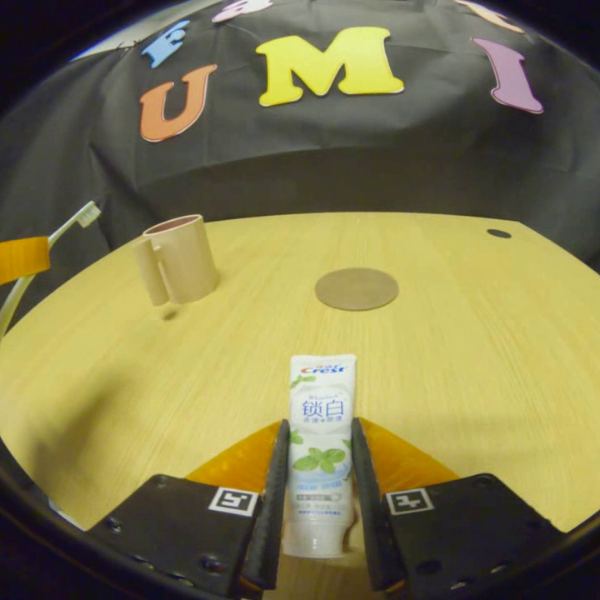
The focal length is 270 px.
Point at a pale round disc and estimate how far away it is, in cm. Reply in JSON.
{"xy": [358, 288], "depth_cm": 30.8}
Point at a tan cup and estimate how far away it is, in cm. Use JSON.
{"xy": [173, 252], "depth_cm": 26.7}
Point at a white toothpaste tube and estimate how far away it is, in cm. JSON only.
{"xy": [321, 373], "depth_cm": 15.6}
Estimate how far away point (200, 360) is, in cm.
22.1
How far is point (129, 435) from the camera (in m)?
0.144
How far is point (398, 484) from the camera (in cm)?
7.7
